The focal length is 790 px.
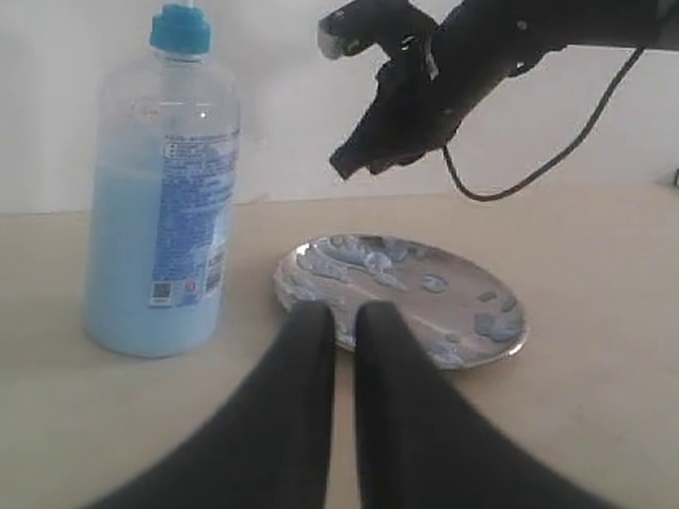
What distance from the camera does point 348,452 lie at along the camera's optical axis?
0.109 meters

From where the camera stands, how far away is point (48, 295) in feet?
1.940

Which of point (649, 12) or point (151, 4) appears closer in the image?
point (649, 12)

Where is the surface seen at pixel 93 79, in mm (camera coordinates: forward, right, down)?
(663, -208, -149)

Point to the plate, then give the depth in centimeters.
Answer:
[471,293], 65.8 centimeters

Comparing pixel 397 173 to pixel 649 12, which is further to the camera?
pixel 397 173

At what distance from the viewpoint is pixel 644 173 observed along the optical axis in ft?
3.543

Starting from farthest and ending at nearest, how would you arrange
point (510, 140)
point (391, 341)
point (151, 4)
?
point (510, 140) > point (151, 4) > point (391, 341)

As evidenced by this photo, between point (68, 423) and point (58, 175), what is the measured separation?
0.293 meters

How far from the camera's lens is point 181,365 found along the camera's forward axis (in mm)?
537

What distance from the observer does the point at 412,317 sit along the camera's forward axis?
2.031 feet

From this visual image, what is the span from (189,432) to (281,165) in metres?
0.374

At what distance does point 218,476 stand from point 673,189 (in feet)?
3.844

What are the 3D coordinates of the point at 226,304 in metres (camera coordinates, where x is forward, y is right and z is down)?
(0.621, -0.088, 0.039)

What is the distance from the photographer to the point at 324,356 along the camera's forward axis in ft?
0.328

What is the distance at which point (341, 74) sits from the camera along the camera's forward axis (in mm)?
770

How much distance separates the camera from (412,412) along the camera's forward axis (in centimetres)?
8.4

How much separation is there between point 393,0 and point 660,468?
0.355 meters
